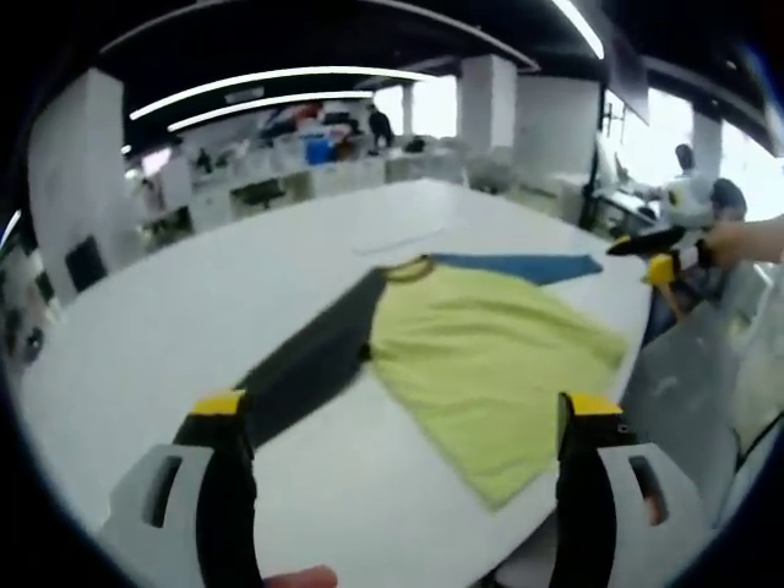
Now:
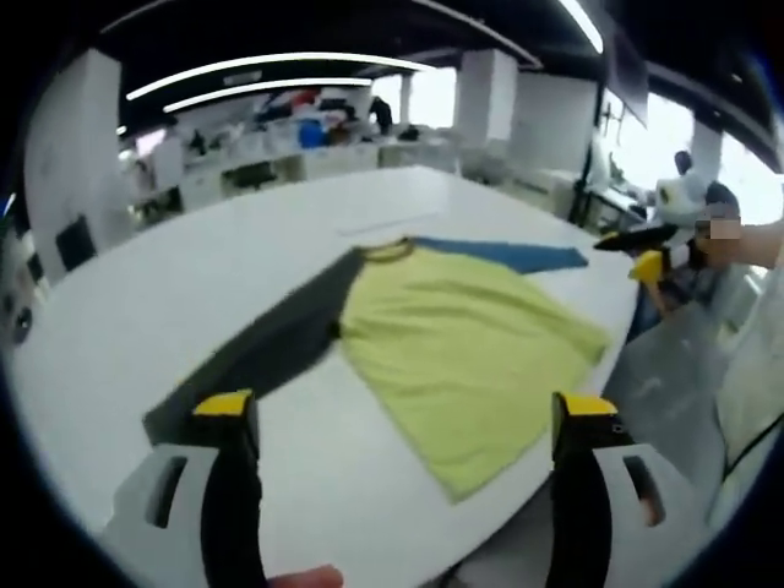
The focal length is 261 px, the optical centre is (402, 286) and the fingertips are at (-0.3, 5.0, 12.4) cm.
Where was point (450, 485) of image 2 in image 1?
[487, 495]
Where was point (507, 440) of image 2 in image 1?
[538, 448]
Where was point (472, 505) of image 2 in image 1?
[509, 512]
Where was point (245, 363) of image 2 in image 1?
[283, 385]
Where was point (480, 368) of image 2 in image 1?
[509, 382]
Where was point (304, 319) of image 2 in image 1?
[335, 340]
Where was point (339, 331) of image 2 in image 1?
[370, 352]
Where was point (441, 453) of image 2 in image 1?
[478, 465]
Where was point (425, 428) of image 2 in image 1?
[462, 443]
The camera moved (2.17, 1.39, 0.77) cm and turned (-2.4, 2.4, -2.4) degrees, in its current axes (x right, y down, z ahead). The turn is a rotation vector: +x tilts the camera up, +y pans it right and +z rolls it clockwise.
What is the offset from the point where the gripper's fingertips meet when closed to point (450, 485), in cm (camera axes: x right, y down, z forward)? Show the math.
In image 1: (487, 495)
Lens distortion: too large to triangulate
Depth ≈ 18.1 cm
Right of the camera ≈ 4.3 cm
Down from the camera ≈ 18.0 cm
From the fingertips = (right, down, depth) − fingertips = (4.3, 18.0, 18.1) − (-0.3, 5.0, 12.4) = (4.6, 13.0, 5.7) cm
If I closed now, would that point be between the fingertips? no
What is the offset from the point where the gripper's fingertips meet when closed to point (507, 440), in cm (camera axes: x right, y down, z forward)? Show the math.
In image 1: (538, 448)
Lens distortion: too large to triangulate
Depth ≈ 21.8 cm
Right of the camera ≈ 10.8 cm
Down from the camera ≈ 15.8 cm
From the fingertips = (right, down, depth) − fingertips = (10.8, 15.8, 21.8) − (-0.3, 5.0, 12.4) = (11.1, 10.8, 9.4) cm
If I closed now, would that point be between the fingertips? no
